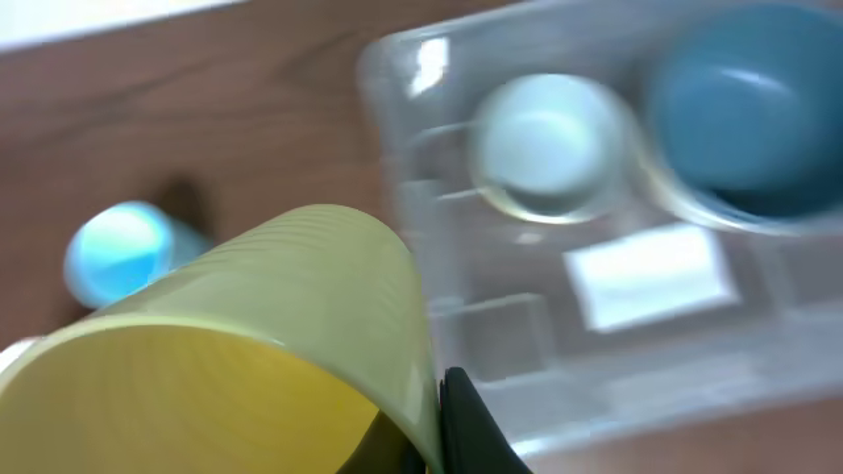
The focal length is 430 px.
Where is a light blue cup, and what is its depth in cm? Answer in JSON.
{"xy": [133, 244], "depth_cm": 36.1}
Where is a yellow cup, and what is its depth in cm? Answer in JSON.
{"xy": [145, 410], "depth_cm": 9.8}
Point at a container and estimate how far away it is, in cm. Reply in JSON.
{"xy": [636, 320], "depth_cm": 37.3}
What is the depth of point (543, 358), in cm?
37.4
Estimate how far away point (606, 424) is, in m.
0.36
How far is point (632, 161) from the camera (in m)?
0.40
